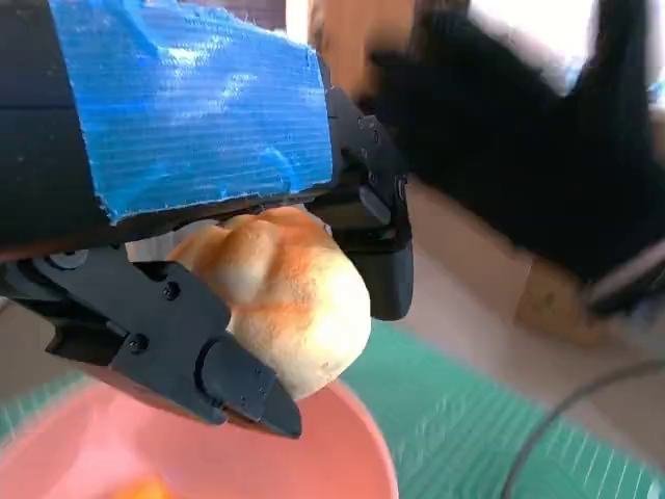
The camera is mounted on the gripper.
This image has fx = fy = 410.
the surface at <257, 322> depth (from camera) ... 115 millimeters.
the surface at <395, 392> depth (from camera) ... 361 millimeters.
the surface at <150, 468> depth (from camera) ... 247 millimeters.
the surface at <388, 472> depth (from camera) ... 199 millimeters.
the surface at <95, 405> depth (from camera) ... 237 millimeters.
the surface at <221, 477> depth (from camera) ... 258 millimeters.
